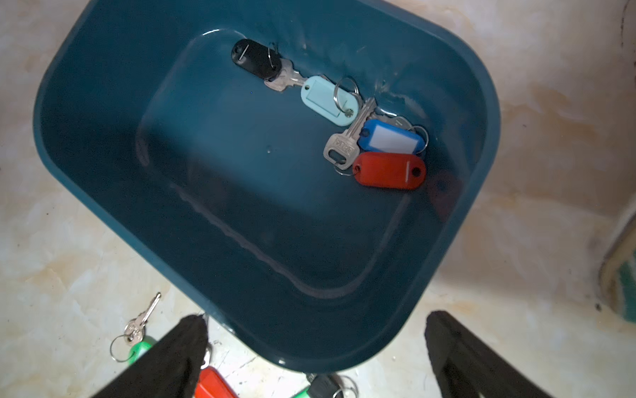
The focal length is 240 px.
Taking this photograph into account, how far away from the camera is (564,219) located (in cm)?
15.6

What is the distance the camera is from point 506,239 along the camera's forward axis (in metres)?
0.16

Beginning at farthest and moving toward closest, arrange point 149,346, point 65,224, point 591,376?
point 65,224
point 149,346
point 591,376

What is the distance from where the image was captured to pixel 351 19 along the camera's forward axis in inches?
5.21

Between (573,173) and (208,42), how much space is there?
0.950 ft

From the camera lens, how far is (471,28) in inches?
7.07

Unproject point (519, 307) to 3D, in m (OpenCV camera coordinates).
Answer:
(0.127, 0.064, 0.153)

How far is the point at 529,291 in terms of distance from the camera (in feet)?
0.50

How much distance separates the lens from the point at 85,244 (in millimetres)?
202

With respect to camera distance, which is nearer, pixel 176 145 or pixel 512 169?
pixel 512 169

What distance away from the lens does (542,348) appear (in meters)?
0.15

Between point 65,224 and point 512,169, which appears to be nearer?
point 512,169

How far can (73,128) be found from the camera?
0.520 ft

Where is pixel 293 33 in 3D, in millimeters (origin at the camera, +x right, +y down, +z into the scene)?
(-18, -113, 173)

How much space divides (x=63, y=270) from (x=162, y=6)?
0.726ft

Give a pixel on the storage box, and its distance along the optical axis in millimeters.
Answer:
[93,135], 171 millimeters

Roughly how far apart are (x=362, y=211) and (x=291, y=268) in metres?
0.06

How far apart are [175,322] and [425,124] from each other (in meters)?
0.23
